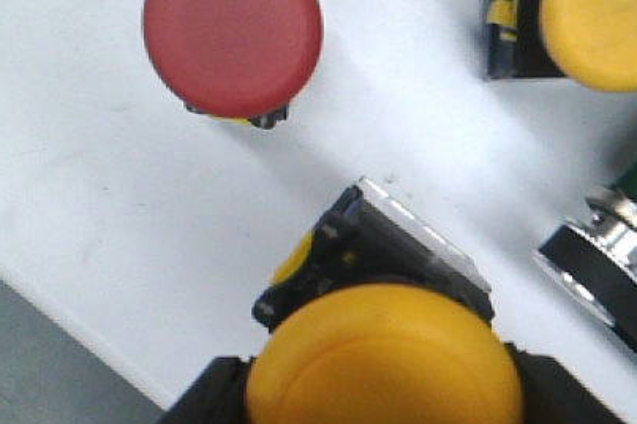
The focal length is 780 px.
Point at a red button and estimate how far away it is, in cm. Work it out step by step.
Position in the image: (234, 24)
Edge pixels: (144, 26), (321, 26)
Apparent size = 321 - 144 = 177 px
Real size ~ 3.8 cm
Depth = focal length * real size / apparent size = 780 * 3.8 / 177 = 16.7 cm
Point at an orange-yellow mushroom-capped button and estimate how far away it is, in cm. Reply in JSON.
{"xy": [623, 0], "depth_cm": 17.9}
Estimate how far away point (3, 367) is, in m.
1.092
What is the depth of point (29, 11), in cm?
23.4
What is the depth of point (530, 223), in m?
0.262
